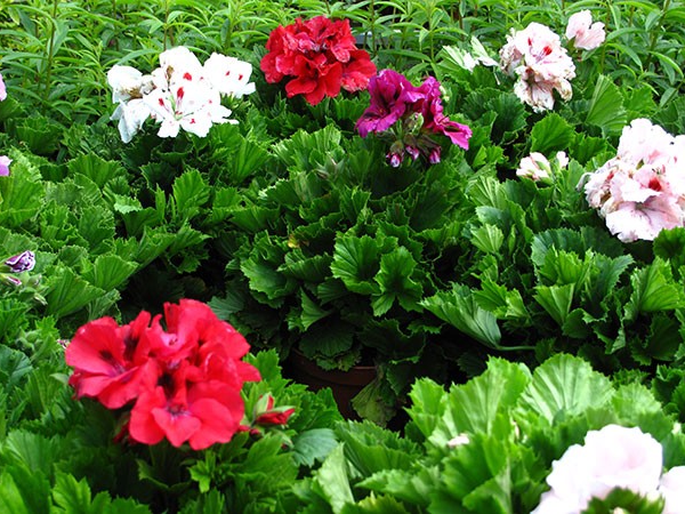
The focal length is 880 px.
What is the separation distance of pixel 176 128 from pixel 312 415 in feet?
4.83

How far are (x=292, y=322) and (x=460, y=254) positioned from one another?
1.60ft

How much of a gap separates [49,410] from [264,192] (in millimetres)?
1299

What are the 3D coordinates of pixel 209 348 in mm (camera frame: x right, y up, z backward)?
(-173, -119, -1138)

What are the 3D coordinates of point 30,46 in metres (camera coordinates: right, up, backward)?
(-1.13, 0.77, -3.18)

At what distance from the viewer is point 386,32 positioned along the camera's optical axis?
3497mm

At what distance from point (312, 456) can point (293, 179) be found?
1.29 m

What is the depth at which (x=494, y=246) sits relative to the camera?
222 centimetres

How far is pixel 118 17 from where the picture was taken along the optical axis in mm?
3673

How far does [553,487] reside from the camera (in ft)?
3.40

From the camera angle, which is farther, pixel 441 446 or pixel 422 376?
pixel 422 376

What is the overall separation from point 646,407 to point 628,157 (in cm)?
107

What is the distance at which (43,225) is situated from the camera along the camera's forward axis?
214 centimetres

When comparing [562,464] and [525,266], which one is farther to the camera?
[525,266]

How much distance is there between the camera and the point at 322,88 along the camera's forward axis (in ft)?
9.82

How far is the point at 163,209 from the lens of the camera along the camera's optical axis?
8.22ft

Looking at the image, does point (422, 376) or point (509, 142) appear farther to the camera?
point (509, 142)

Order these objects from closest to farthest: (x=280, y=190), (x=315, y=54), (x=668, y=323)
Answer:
(x=668, y=323) → (x=280, y=190) → (x=315, y=54)

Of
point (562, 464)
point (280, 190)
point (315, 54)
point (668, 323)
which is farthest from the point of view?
point (315, 54)

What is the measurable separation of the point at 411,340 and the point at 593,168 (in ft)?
2.37

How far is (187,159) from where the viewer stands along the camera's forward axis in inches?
106

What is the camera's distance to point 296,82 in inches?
119

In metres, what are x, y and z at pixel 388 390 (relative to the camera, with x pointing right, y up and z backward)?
(0.12, -0.34, -2.27)
